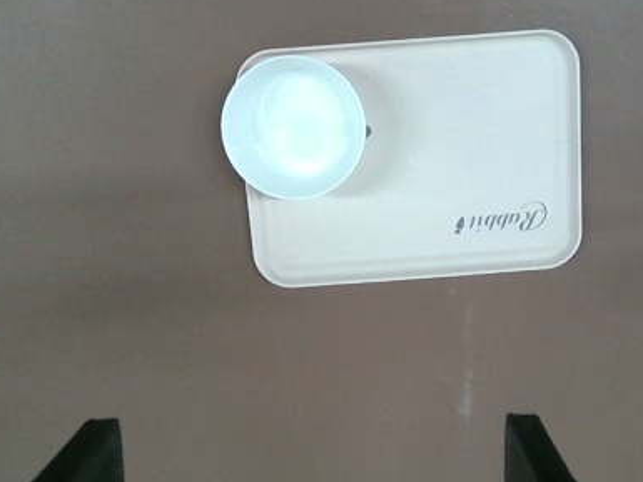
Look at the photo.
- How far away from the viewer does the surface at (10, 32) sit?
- 57.0 cm
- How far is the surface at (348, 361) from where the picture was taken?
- 63.7 cm
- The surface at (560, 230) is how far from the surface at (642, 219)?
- 7.8 cm
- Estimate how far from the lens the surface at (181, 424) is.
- 66.1 cm
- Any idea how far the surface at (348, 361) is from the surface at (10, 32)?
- 43.0 cm
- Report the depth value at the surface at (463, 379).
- 63.6 cm
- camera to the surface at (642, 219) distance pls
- 58.7 cm
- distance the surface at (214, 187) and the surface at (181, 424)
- 24.1 cm
